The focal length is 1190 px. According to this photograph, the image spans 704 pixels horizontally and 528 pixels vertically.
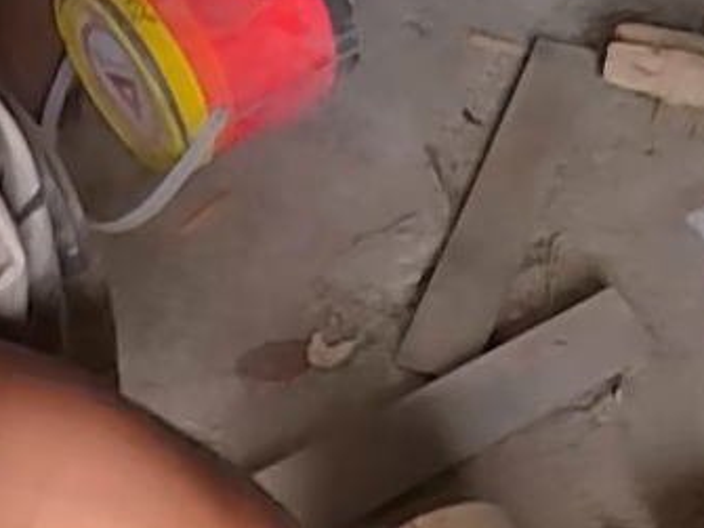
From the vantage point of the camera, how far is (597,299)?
0.785m

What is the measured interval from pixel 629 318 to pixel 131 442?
1.752 ft

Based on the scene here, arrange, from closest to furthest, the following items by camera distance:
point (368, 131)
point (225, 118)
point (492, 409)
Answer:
point (492, 409) → point (225, 118) → point (368, 131)

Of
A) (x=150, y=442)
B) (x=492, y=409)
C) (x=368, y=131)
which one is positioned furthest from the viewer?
(x=368, y=131)

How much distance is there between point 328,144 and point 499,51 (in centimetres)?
15.7

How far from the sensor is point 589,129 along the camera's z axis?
0.903m

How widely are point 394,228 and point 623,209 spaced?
6.61 inches

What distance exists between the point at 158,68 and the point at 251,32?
0.264 feet

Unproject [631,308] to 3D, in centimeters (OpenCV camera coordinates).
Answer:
(18.8, 3.0, 79.1)

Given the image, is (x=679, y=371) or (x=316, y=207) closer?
(x=679, y=371)

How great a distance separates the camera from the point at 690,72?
891mm

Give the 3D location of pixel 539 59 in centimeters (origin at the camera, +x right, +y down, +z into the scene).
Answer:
(14.7, -16.1, 92.9)

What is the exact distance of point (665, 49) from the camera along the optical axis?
0.895 meters

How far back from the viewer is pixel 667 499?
707mm

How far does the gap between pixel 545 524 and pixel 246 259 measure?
28.2 centimetres

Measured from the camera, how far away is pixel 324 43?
2.709 ft

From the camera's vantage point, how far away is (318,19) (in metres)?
0.815

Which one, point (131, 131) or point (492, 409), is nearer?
point (492, 409)

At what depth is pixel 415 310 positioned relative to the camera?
0.799 meters

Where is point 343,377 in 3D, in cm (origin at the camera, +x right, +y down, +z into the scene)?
(-0.5, 7.3, 76.9)

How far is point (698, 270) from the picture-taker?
81.2 cm

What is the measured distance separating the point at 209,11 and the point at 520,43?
27.0 cm

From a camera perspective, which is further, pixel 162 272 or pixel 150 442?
pixel 162 272
